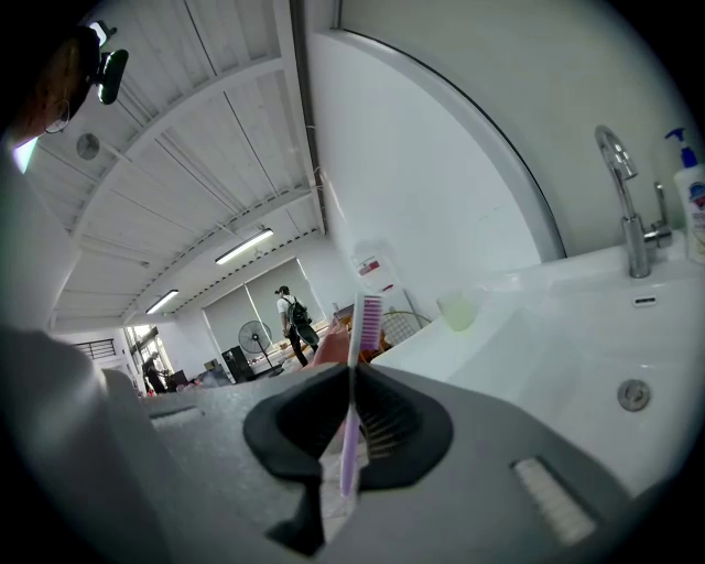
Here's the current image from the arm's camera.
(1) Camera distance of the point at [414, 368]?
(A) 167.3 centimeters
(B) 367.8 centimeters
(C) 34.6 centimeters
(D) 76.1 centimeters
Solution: (C) 34.6 centimeters
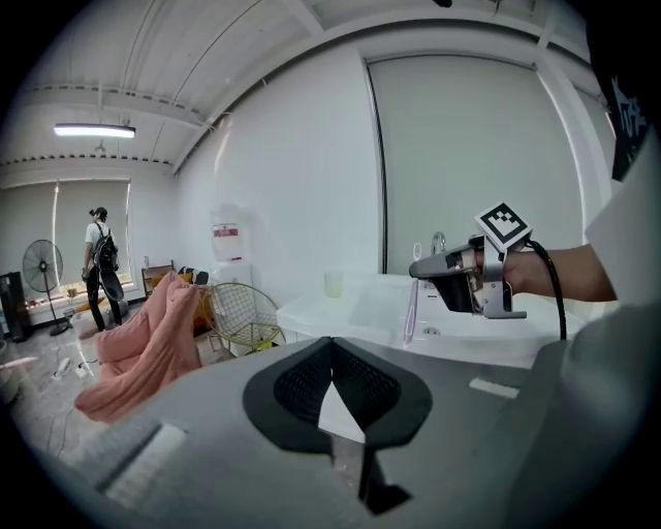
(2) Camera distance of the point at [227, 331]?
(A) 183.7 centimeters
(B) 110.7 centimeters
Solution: (B) 110.7 centimeters
